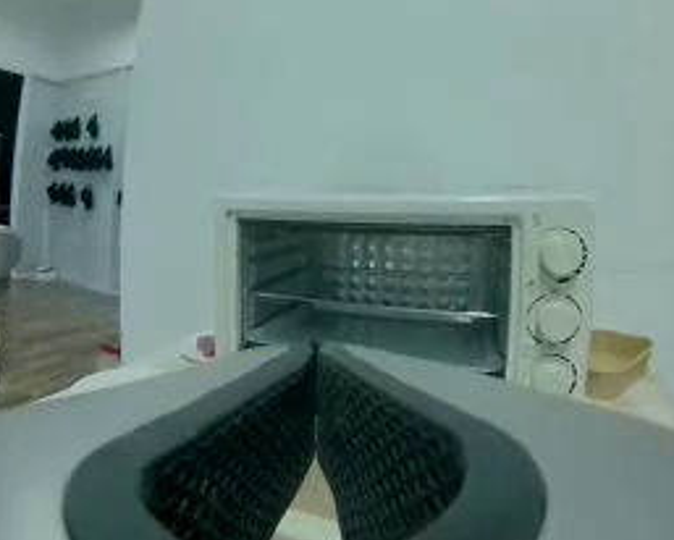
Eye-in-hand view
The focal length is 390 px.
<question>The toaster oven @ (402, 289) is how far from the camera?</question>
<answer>659 mm</answer>
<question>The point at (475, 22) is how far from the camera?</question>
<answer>639 mm</answer>
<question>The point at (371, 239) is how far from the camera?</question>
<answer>670 mm</answer>
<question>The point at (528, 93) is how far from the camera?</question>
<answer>637 mm</answer>
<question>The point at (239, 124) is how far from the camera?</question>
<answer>842 mm</answer>
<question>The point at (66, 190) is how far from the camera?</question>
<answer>3715 mm</answer>
